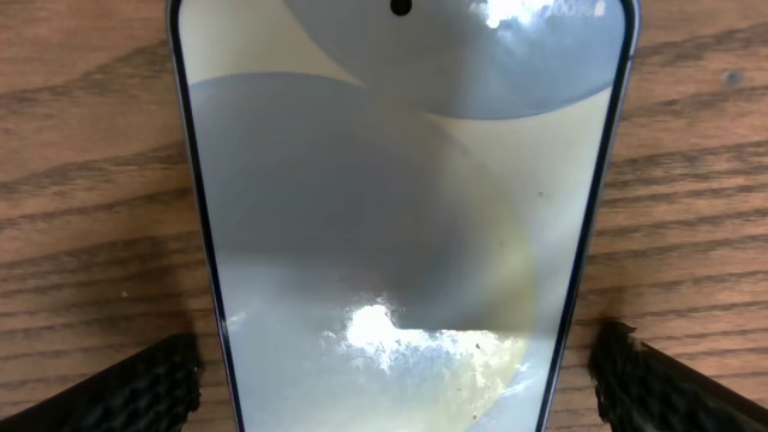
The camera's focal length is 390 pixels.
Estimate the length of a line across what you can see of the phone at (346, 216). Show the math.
True span ≈ 8.1 cm
Edge pixels: (201, 216), (593, 216)
Apparent span = 593 − 201 = 392 px
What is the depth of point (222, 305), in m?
0.086
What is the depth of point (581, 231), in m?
0.081
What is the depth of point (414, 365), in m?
0.090
